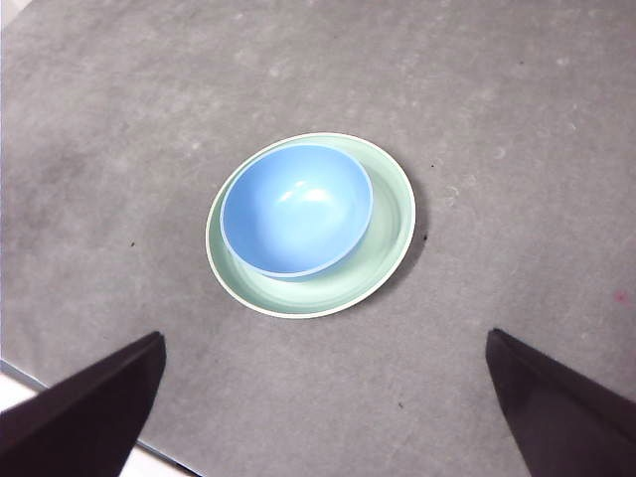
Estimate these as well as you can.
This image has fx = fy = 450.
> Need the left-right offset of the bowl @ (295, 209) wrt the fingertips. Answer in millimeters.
Left 31 mm.
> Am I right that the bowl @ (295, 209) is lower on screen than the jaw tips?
No.
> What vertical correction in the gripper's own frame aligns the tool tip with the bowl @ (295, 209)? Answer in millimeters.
Down 66 mm.
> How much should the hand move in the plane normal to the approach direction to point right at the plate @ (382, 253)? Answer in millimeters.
Right 52 mm, then down 92 mm.
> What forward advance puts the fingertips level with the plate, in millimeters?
About 277 mm.
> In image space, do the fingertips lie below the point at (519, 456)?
No.
